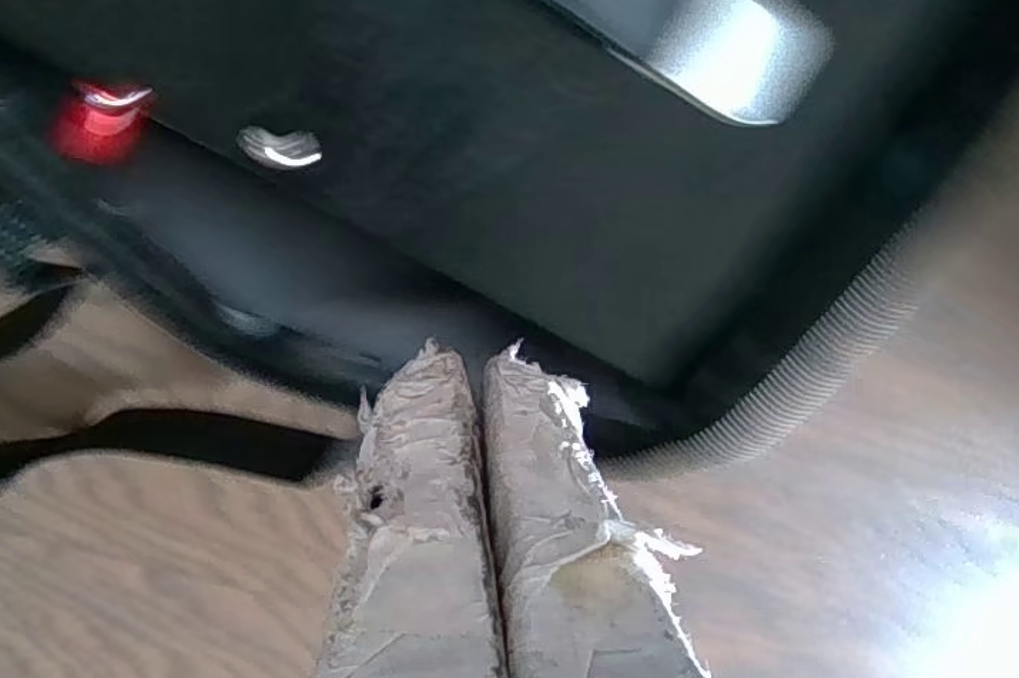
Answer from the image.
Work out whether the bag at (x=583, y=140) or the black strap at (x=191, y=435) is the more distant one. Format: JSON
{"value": "black strap"}
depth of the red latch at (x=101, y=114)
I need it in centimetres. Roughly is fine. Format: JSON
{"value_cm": 22}
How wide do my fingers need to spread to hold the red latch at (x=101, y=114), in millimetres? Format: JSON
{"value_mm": 18}
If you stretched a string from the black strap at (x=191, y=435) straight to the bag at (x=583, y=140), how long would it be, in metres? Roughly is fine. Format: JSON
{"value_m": 0.22}
